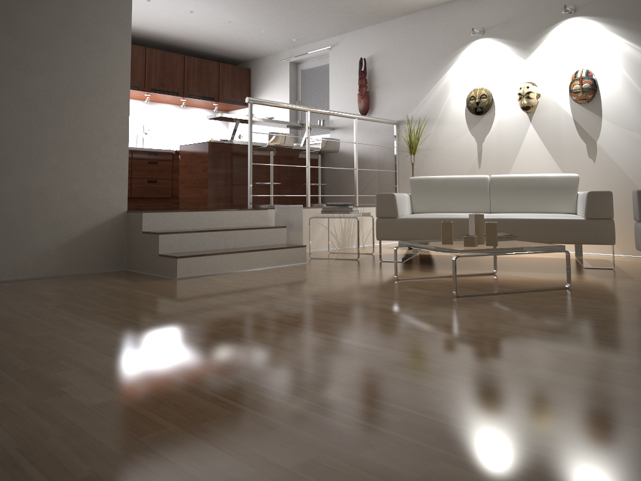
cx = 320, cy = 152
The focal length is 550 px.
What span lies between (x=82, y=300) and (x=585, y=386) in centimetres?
243

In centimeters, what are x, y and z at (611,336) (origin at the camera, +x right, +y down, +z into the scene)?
(111, 70, 210)

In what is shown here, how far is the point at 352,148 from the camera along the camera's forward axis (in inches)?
288

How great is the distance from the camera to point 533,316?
8.03 ft

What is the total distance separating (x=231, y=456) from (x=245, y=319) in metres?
1.31

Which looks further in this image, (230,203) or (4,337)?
(230,203)

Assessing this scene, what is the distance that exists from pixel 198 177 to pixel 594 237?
4234 millimetres

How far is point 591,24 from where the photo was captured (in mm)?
5243

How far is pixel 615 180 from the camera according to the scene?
5.02 metres

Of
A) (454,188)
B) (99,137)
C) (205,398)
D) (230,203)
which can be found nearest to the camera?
(205,398)

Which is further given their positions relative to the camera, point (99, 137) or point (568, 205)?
point (568, 205)

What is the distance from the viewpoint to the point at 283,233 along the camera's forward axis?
4711 mm

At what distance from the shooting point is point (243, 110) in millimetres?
9080

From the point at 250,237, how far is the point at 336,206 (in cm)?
91

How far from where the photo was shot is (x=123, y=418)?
133 centimetres

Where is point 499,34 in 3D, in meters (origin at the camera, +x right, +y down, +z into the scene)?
(1.93, -1.27, 5.92)

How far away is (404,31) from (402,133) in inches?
50.4

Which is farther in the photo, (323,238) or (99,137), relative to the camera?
(323,238)

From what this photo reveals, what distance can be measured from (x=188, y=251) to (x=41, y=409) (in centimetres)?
267

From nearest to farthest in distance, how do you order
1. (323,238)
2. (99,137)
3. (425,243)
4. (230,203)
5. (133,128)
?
1. (425,243)
2. (99,137)
3. (323,238)
4. (230,203)
5. (133,128)

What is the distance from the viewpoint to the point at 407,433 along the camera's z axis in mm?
1238

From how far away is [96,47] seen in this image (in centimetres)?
416

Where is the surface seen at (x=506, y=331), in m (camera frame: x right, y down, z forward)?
(0.74, 0.71, 2.19)
